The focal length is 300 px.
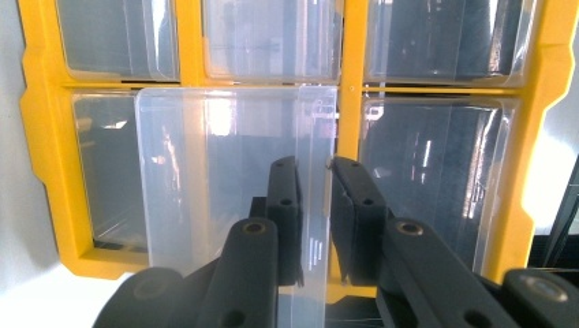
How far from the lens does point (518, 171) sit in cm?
15.7

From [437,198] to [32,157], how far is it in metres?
0.262

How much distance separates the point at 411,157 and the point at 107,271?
222mm

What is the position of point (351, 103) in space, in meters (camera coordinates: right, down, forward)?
(0.035, -0.033, 0.165)

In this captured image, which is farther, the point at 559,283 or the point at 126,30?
the point at 126,30

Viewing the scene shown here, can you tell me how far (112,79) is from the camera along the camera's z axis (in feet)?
0.623

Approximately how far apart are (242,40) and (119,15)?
0.080m

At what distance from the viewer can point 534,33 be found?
0.485 feet

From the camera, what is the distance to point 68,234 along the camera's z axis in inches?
8.10

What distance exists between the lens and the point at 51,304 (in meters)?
0.212

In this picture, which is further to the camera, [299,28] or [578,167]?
[578,167]

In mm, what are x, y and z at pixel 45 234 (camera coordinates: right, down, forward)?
(-171, 50, 207)

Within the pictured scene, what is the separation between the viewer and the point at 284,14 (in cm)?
16.6

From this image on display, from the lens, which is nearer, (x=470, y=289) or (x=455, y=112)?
(x=470, y=289)

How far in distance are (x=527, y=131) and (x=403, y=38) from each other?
0.080m

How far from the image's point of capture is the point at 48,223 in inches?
8.21

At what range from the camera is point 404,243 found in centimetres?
6.7

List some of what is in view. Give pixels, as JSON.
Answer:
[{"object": "drawer", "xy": [224, 205]}]
